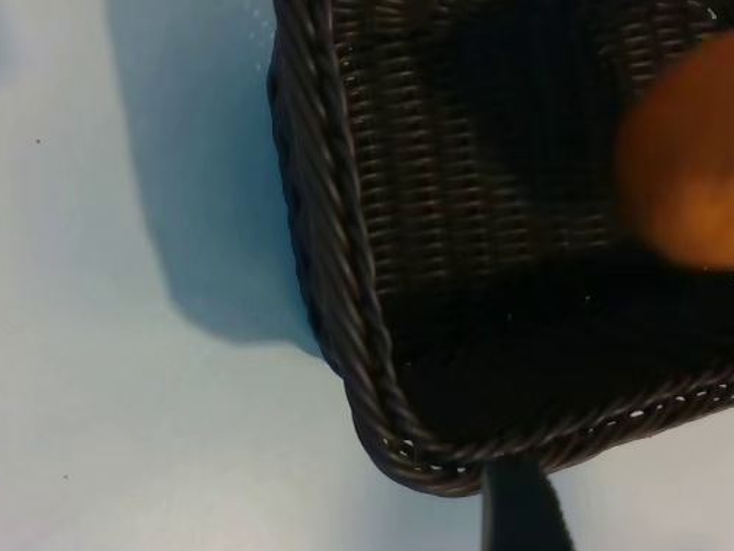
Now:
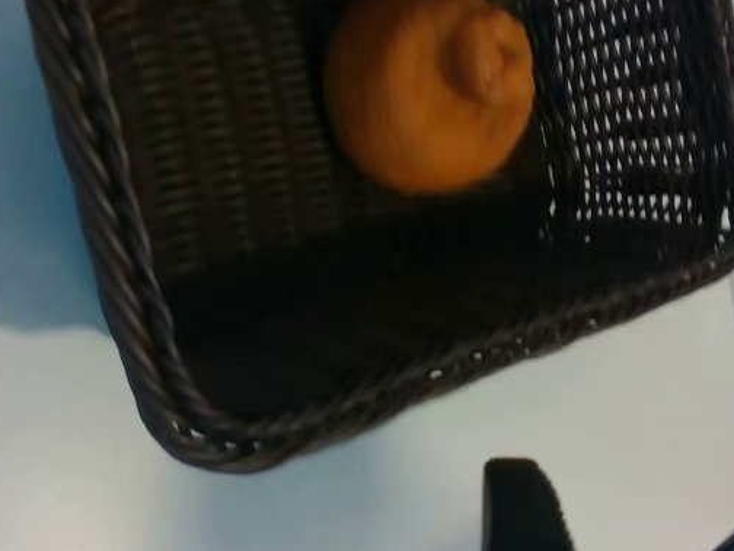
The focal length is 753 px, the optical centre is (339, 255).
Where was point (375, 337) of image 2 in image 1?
[571, 372]
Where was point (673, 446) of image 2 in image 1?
out of view
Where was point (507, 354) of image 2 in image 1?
[712, 400]
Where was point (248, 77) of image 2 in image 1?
[452, 110]
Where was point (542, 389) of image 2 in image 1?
[727, 439]
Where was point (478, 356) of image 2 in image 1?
[681, 399]
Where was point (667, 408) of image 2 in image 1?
out of view
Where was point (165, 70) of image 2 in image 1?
[376, 102]
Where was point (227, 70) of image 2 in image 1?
[433, 103]
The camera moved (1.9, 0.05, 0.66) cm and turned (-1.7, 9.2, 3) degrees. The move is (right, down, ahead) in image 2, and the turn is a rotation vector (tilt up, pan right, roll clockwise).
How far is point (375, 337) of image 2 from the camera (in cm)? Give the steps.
Match in image 1: (571, 372)
Lens distortion: small
With the camera's turn undone = (571, 372) rotated by (1.7, -9.2, -3) degrees = (448, 337)
Disparity in x = 448 - 375 = 73 px
Pixels from centre = 448 - 339 = 109 px
Depth = (focal length * move right - pixels from centre * move ahead) / disparity = (753 * 1.9 - 109 * 0.66) / 73 = (1430.7 - 71.94) / 73 = 1358.76 / 73 = 18.6 cm
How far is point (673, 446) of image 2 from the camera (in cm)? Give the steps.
Match in image 1: out of view, so can't triangulate
Estimated depth ~ 31.4 cm
